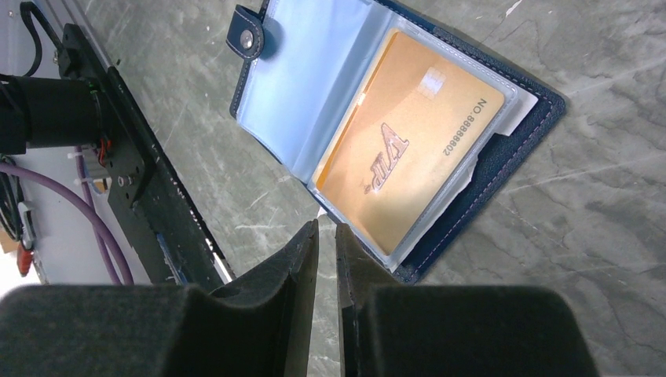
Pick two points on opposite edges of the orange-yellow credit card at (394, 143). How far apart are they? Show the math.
Actual span ≈ 5.4 cm
Edge pixels: (348, 115), (448, 177)
Span in the image = √((448 - 348)² + (177 - 115)²) = 118 px
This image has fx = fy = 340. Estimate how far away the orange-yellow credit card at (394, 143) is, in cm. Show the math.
Depth = focal length × actual span / span in the image = 340 × 5.4 / 118 = 15.6 cm
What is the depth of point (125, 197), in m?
0.333
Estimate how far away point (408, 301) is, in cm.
3.2
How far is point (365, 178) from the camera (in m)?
0.162
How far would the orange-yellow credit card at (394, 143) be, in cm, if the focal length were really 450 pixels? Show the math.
Depth = focal length × actual span / span in the image = 450 × 5.4 / 118 = 20.6 cm
